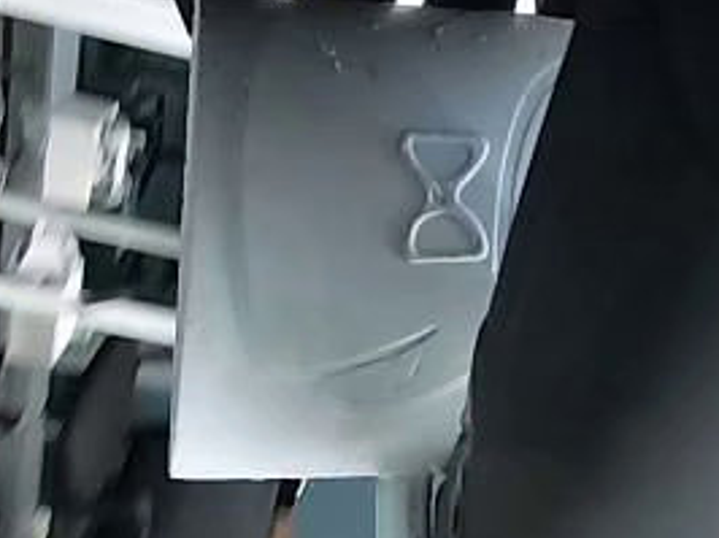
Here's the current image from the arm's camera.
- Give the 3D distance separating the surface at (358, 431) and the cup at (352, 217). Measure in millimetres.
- They're about 28 mm apart.
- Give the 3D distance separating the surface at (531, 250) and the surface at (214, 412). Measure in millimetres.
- They're about 61 mm apart.
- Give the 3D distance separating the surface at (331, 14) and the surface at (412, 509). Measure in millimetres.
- They're about 64 mm apart.
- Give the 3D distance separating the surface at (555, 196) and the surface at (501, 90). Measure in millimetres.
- They're about 42 mm apart.
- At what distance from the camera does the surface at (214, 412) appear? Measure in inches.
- That's 4.3 in.
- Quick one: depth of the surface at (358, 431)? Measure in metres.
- Roughly 0.108 m.
